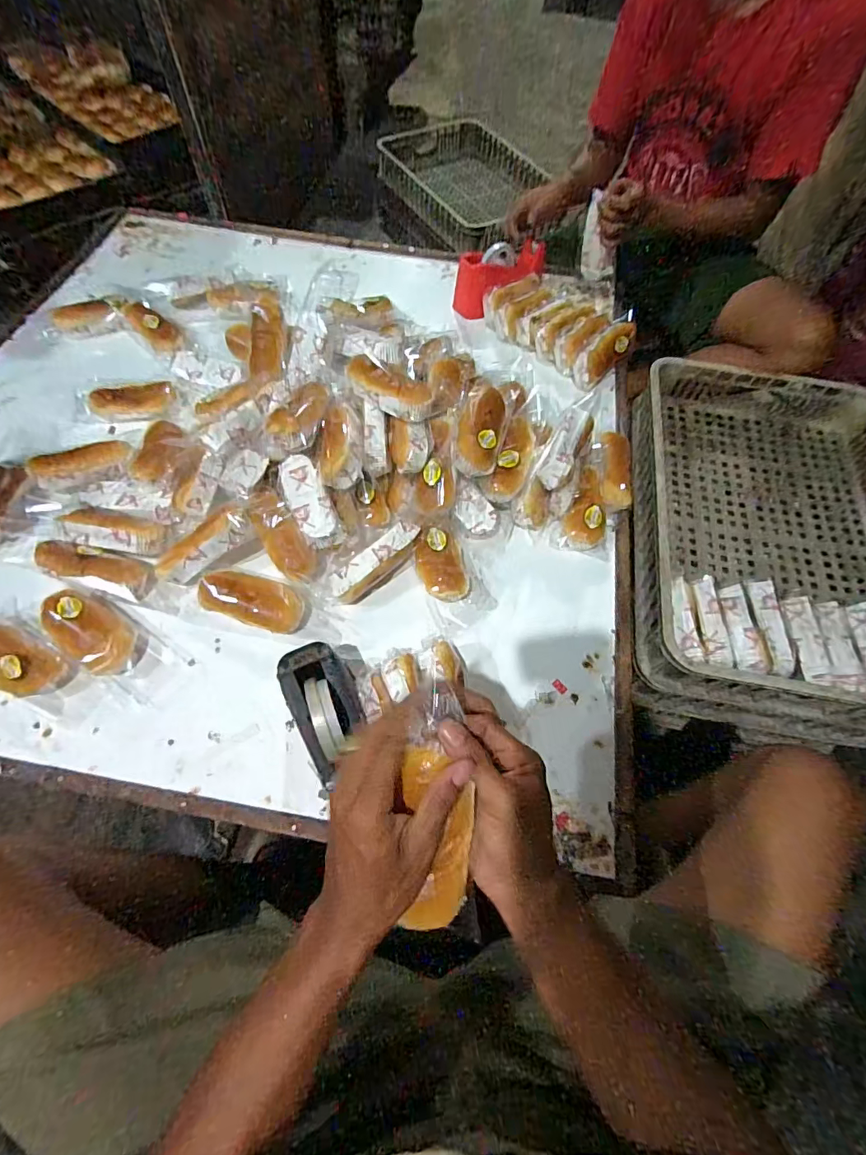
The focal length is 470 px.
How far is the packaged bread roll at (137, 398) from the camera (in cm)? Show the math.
Edges: (87, 406), (178, 396)
Actual span ≈ 15.7 cm
Span in the image = √((178 - 87)² + (406 - 396)²) = 92 px
Distance = focal length · actual span / span in the image = 470 · 15.7 / 92 = 80.2 cm
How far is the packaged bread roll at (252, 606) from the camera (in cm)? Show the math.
Edges: (197, 584), (308, 616)
Actual span ≈ 16.1 cm
Span in the image = √((308 - 197)² + (616 - 584)²) = 116 px
Distance = focal length · actual span / span in the image = 470 · 16.1 / 116 = 65.2 cm
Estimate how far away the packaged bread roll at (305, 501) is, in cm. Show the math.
Edges: (287, 457), (328, 546)
Actual span ≈ 13.9 cm
Span in the image = √((328 - 287)² + (546 - 457)²) = 98 px
Distance = focal length · actual span / span in the image = 470 · 13.9 / 98 = 66.7 cm
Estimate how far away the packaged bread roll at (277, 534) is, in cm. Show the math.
Edges: (253, 494), (308, 581)
Actual span ≈ 14.5 cm
Span in the image = √((308 - 253)² + (581 - 494)²) = 103 px
Distance = focal length · actual span / span in the image = 470 · 14.5 / 103 = 66.2 cm
